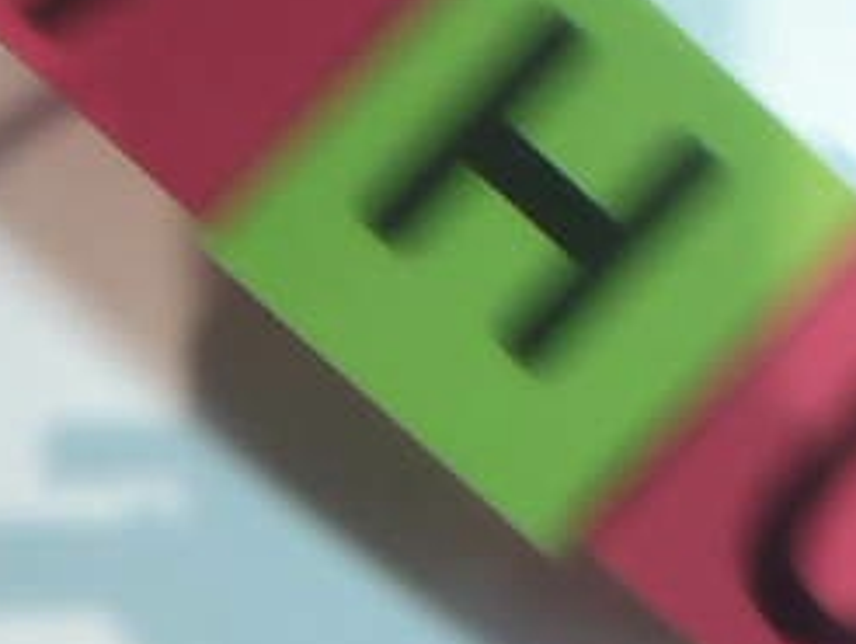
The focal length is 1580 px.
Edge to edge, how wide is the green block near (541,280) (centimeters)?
About 5.0 cm.

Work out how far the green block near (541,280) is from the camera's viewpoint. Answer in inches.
About 6.6 in.

